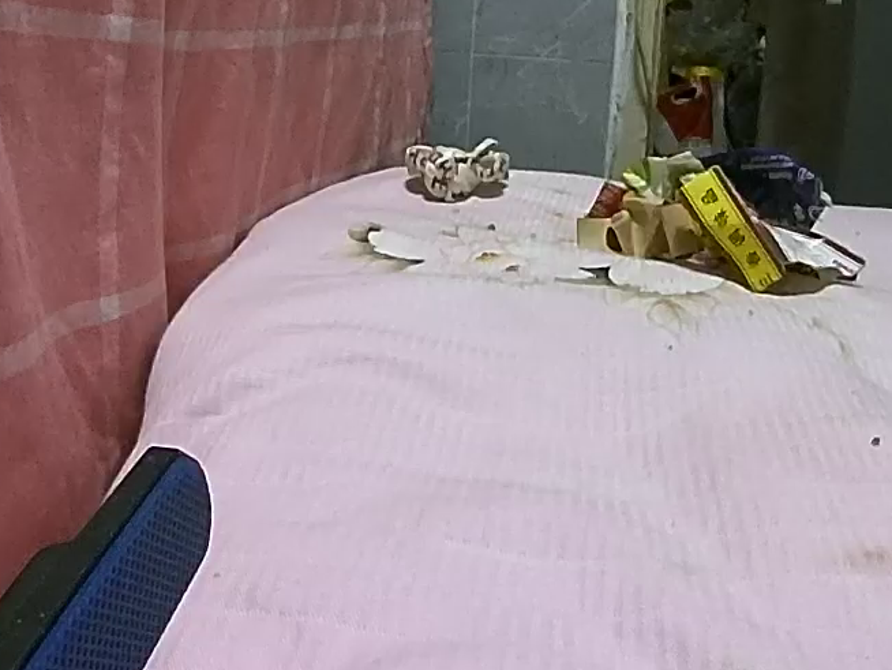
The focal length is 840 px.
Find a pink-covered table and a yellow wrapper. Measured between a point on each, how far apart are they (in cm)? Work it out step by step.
Pink-covered table: at (547, 661), depth ~ 15.5 cm
Yellow wrapper: at (734, 231), depth ~ 35.1 cm
Offset across the image ~ 11.6 cm
Depth offset = 35.1 - 15.5 = 19.6 cm
Straight-line distance = sqrt(offset across the image**2 + depth offset**2) = sqrt(11.6**2 + 19.6**2) = 22.8 cm
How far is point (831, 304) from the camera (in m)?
0.333
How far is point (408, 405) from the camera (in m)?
0.255
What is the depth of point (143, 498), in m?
0.092
